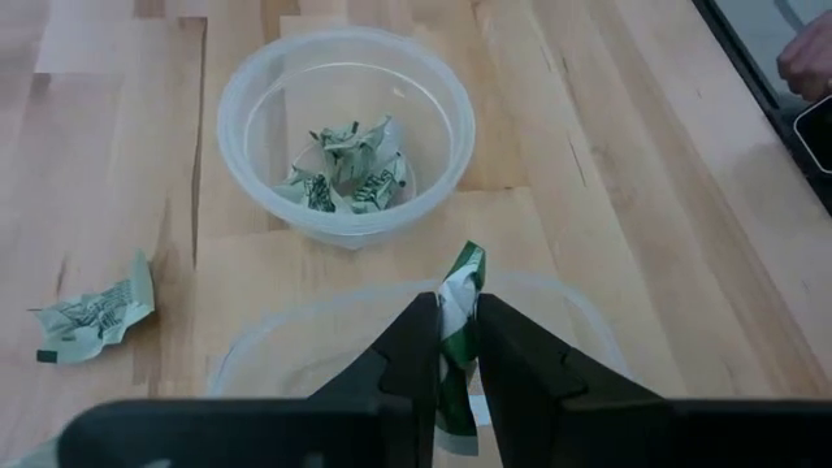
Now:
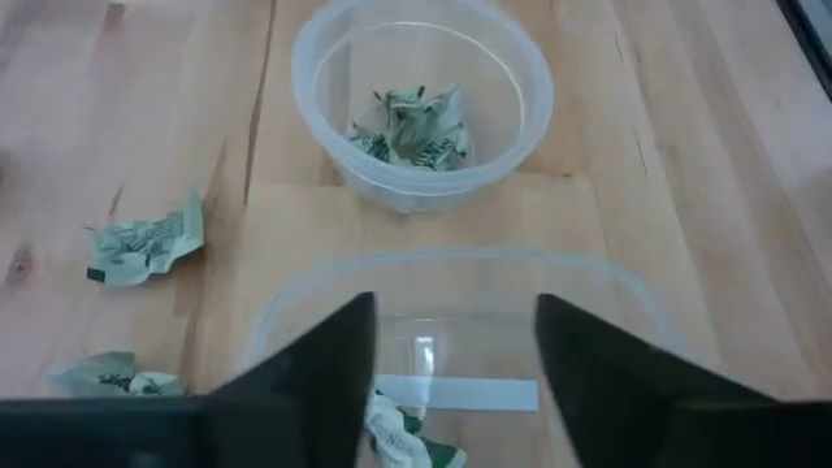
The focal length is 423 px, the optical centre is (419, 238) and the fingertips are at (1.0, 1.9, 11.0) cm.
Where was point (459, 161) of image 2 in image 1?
[399, 191]
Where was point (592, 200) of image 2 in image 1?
[534, 210]
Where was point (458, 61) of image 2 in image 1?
[386, 93]
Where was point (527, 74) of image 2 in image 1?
[449, 101]
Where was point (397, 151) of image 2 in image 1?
[337, 190]
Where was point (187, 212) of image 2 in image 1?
[134, 281]
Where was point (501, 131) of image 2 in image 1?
[434, 157]
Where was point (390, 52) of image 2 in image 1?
[322, 90]
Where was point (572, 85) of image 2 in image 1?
[504, 101]
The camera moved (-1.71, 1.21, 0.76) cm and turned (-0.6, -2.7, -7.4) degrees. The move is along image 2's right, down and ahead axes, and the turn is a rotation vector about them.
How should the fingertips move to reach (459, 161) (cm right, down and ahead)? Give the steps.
In image 1: (399, 191)
Lens distortion: small
Corrected for the turn = (399, 191) rotated by (0.6, 2.7, 7.4) degrees = (425, 186)
Parallax in x = 425 - 459 = -34 px
Pixels from centre = 425 - 419 = 6 px
Depth = (focal length * move right - pixels from centre * move ahead) / parallax = (423 * (-1.71) - 6 * 0.76) / (-34) = (-723.33 - 4.56) / (-34) = -727.89 / (-34) = 21.4 cm
Right of the camera = (x - centre x) * depth / focal length = (459 - 419) * 21.4 / 423 = 2.0 cm
Down from the camera = (y - centre y) * depth / focal length = (161 - 238) * 21.4 / 423 = -3.9 cm
Offset = (right, down, depth) - fingertips = (2.0, -3.9, 21.4) - (1.0, 1.9, 11.0) = (1.0, -5.8, 10.4) cm
Between the fingers? no
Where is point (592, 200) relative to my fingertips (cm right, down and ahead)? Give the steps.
In image 1: (534, 210)
Lens distortion: small
Corrected for the turn = (534, 210) rotated by (0.6, 2.7, 7.4) degrees = (559, 222)
Parallax in x = 559 - 592 = -33 px
Pixels from centre = 559 - 419 = 140 px
Depth = (focal length * move right - pixels from centre * move ahead) / parallax = (423 * (-1.71) - 140 * 0.76) / (-33) = (-723.33 - 106.4) / (-33) = -829.73 / (-33) = 25.1 cm
Right of the camera = (x - centre x) * depth / focal length = (592 - 419) * 25.1 / 423 = 10.3 cm
Down from the camera = (y - centre y) * depth / focal length = (200 - 238) * 25.1 / 423 = -2.3 cm
Offset = (right, down, depth) - fingertips = (10.3, -2.3, 25.1) - (1.0, 1.9, 11.0) = (9.3, -4.2, 14.1) cm
Between the fingers? no
